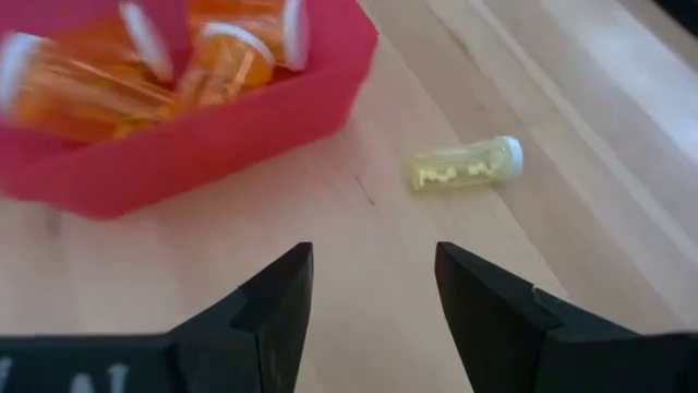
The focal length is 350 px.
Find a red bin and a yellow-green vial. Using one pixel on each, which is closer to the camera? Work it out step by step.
Red bin: pixel (98, 180), depth ≈ 15.8 cm
Yellow-green vial: pixel (481, 163), depth ≈ 20.8 cm
Depths: 15.8 < 20.8
Closer to the camera: red bin
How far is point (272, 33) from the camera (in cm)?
20.6
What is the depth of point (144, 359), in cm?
3.4
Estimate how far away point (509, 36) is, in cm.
27.4
